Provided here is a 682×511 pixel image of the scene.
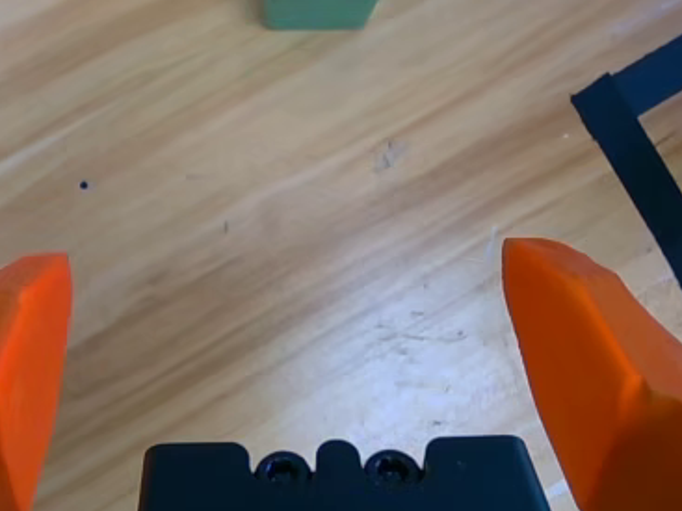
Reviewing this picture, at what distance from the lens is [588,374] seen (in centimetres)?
11.3

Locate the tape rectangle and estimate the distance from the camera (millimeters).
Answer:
[636, 164], 314 millimeters

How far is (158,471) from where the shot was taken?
3.07 inches

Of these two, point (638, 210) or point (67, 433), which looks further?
point (638, 210)

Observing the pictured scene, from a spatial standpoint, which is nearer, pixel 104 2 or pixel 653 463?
pixel 653 463

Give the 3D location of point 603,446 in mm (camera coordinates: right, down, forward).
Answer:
(37, 27, 110)

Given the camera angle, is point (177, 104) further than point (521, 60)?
No

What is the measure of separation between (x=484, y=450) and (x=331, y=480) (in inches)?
0.68

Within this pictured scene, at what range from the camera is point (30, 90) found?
27.6cm

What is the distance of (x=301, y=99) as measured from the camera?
293 mm

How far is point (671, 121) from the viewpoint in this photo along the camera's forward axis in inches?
12.46

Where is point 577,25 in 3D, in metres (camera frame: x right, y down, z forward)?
(0.096, -0.095, 0.312)

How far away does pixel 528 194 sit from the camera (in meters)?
0.306

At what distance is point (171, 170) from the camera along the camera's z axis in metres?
0.284

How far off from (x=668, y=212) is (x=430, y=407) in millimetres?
126

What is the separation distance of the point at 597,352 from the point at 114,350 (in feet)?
0.691

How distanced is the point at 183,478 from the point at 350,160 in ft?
0.747

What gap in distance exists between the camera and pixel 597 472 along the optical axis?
111 millimetres
